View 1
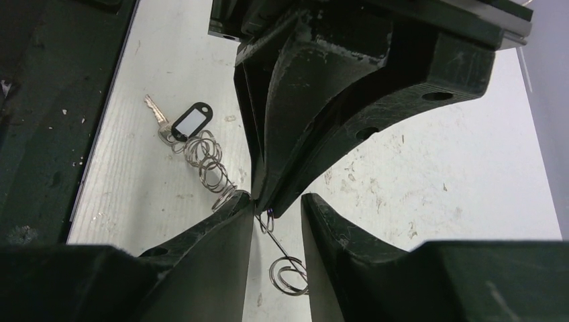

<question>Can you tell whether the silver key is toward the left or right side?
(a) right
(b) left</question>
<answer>b</answer>
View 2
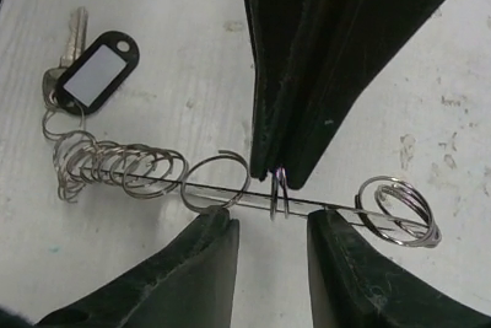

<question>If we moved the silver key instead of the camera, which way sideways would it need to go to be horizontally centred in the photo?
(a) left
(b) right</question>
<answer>b</answer>
